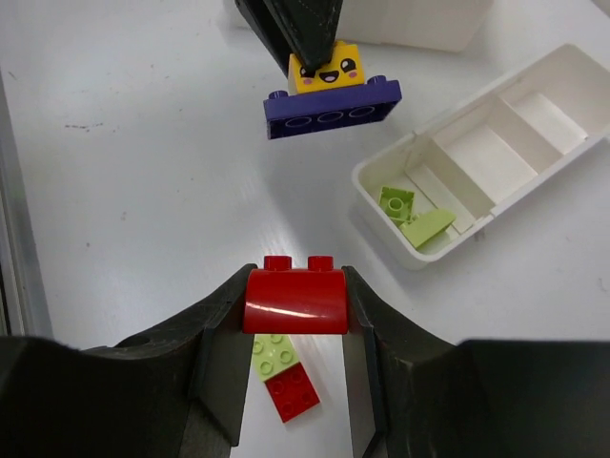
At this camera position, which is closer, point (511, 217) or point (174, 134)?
point (511, 217)

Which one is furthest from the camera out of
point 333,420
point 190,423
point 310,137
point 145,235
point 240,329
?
point 310,137

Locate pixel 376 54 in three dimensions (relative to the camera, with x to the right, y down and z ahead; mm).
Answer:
(74, -201, 436)

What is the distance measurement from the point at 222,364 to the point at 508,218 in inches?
13.41

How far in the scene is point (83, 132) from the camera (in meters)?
0.395

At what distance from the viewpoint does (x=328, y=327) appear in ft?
0.378

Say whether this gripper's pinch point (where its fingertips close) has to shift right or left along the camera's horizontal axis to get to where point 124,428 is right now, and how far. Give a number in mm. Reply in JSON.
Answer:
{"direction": "left", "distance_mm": 20}

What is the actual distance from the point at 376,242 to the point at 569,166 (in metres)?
0.220

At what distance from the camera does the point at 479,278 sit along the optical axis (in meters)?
0.332

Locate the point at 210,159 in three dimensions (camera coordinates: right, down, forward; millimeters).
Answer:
(-105, -68, 381)

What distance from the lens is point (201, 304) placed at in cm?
10.1

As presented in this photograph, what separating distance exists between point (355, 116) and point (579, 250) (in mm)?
290

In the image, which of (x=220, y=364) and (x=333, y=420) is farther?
(x=333, y=420)

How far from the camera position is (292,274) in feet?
0.407

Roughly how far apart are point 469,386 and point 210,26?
51.6 centimetres

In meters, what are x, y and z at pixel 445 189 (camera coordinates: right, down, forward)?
(0.127, -0.036, 0.360)

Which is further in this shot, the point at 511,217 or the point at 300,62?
the point at 511,217

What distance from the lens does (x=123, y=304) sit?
32.4cm

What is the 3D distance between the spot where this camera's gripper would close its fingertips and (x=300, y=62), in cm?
9.2

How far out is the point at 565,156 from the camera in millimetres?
312

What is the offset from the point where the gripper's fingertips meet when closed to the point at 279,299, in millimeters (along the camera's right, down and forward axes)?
(-5, 4, -31)

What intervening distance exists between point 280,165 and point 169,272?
0.147 m

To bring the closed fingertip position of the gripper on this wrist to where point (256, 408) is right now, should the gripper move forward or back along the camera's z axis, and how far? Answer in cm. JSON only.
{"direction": "forward", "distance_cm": 14.3}

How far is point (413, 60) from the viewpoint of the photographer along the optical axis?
433mm

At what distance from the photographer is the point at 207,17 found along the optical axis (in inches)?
18.16

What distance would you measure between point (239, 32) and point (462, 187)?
32.0 centimetres

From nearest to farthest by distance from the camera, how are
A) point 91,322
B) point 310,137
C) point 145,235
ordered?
point 91,322 → point 145,235 → point 310,137
